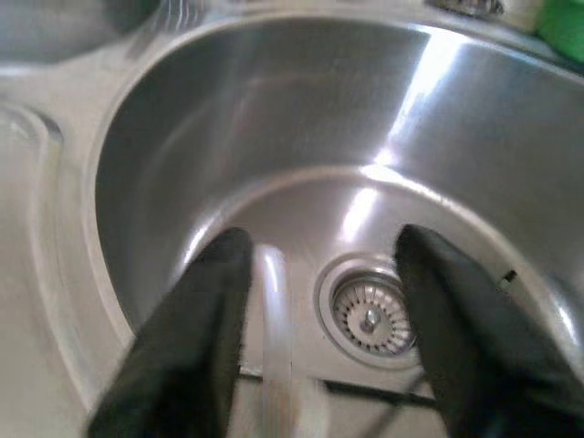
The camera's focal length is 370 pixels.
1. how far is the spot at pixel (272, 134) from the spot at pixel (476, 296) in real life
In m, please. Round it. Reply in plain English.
The segment joining the spot at pixel (476, 296) and the spot at pixel (272, 134) has a length of 0.29 metres.
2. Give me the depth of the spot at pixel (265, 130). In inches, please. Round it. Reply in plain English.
The depth of the spot at pixel (265, 130) is 13 inches.
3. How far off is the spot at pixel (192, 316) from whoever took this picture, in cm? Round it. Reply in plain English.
Looking through the camera, the spot at pixel (192, 316) is about 6 centimetres away.
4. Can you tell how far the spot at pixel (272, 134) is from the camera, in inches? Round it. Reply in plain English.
From the lens, the spot at pixel (272, 134) is about 13 inches away.
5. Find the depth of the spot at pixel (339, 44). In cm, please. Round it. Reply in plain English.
From the viewpoint of this photo, the spot at pixel (339, 44) is 31 centimetres away.
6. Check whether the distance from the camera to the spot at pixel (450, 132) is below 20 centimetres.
No
